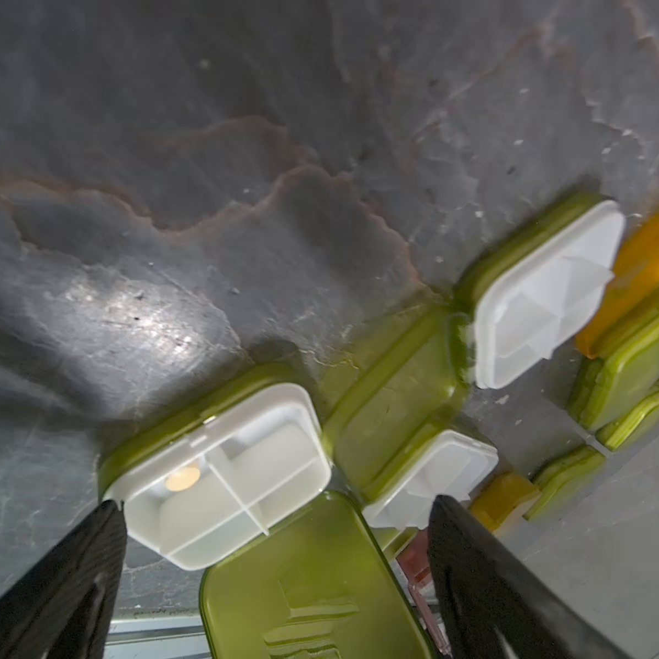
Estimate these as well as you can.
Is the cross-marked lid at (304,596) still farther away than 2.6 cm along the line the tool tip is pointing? no
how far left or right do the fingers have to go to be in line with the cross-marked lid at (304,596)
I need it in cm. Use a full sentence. For the fingers to line up with the cross-marked lid at (304,596), the hand should shift 1.0 cm right.
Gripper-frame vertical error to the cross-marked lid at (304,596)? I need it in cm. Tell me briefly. Move 5.8 cm down.
